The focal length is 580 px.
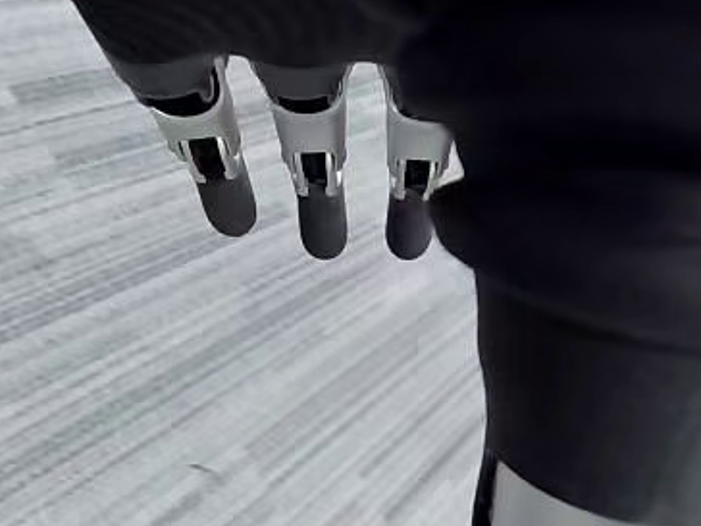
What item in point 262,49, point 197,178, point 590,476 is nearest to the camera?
point 590,476

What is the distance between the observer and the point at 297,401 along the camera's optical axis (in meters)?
0.697

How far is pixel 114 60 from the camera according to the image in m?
0.114

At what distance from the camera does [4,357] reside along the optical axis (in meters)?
0.562

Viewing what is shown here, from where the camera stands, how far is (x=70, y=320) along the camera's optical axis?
0.600 m

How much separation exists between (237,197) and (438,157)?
0.060 metres

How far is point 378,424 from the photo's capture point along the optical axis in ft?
2.459

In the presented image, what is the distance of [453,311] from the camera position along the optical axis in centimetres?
88.9

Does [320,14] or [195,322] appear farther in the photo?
[195,322]

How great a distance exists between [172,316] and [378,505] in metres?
0.336

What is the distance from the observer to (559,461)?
6.6 cm

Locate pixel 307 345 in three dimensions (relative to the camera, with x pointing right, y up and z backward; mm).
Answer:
(-52, -104, -730)

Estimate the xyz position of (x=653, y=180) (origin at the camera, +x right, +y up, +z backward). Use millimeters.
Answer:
(28, 8, -51)

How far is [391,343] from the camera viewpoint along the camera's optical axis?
0.805m

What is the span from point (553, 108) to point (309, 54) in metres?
0.043

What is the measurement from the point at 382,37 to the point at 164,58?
0.047 metres

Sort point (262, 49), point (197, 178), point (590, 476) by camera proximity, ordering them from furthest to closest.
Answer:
point (197, 178) > point (262, 49) > point (590, 476)

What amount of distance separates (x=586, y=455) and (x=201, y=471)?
0.609 m

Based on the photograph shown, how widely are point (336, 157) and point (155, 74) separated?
6.6 centimetres

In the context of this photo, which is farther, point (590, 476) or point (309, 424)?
point (309, 424)

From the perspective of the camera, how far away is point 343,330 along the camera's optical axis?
768mm

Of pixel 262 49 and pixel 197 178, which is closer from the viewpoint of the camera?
pixel 262 49

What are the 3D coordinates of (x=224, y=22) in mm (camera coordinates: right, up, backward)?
(-16, 32, -86)
